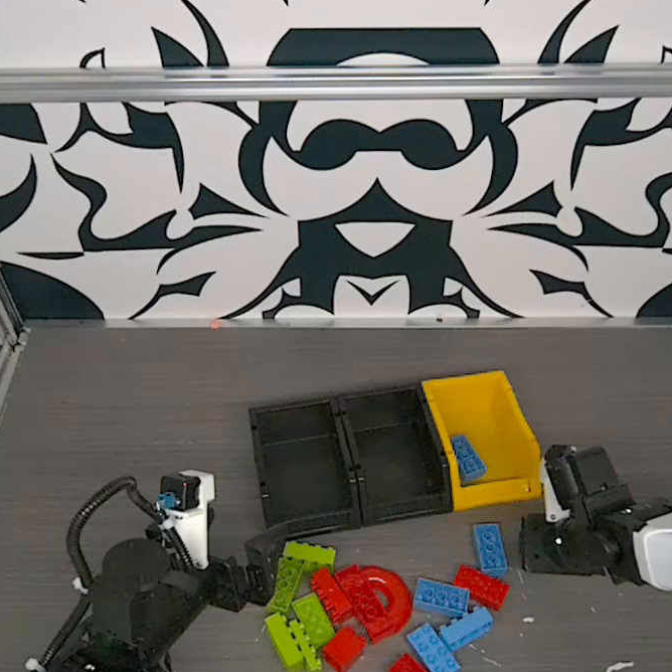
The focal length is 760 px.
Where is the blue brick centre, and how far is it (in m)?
(430, 596), 0.930 m
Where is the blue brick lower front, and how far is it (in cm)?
(428, 642), 89.2 cm
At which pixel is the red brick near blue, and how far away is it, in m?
(483, 588), 0.936 m
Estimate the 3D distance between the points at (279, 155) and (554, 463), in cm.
57.9
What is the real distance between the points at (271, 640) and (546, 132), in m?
0.754
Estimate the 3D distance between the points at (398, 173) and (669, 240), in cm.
44.3
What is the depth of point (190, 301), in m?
1.250
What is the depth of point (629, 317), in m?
1.297
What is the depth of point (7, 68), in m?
0.955
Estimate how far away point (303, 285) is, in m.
1.243
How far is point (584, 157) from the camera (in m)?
1.064
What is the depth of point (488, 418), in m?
1.113
